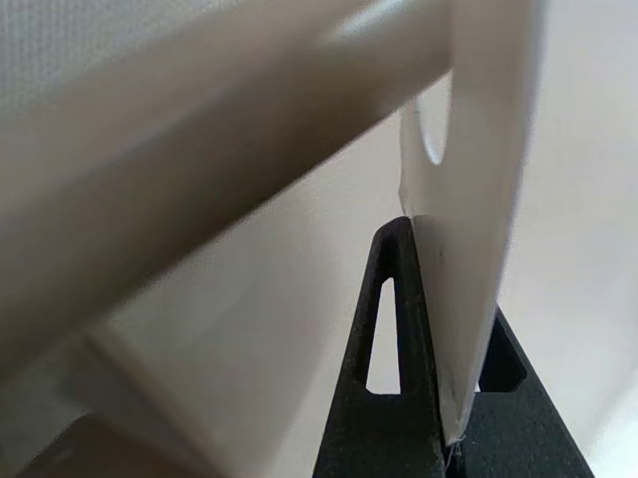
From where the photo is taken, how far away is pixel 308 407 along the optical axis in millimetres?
280

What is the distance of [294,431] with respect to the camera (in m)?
0.28

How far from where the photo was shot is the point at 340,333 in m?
0.26

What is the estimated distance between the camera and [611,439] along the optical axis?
767 mm

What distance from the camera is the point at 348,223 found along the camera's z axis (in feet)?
0.74

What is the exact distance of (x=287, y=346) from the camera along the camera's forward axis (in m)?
0.25

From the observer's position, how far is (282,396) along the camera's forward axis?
26.4cm
